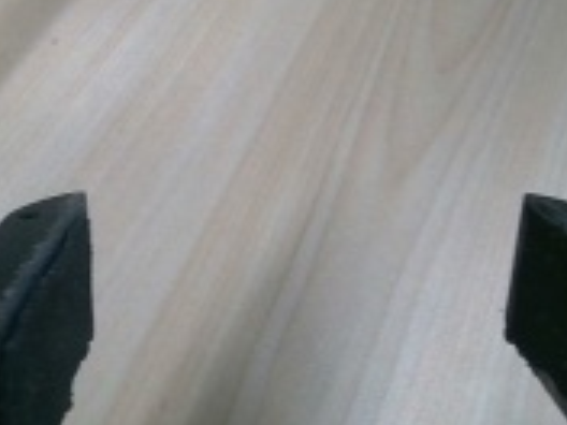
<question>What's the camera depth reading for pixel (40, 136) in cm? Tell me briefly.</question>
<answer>I'd estimate 16.1 centimetres.</answer>
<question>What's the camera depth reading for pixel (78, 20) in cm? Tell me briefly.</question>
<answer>I'd estimate 17.8 centimetres.</answer>
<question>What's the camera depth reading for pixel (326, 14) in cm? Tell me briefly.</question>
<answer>I'd estimate 19.8 centimetres.</answer>
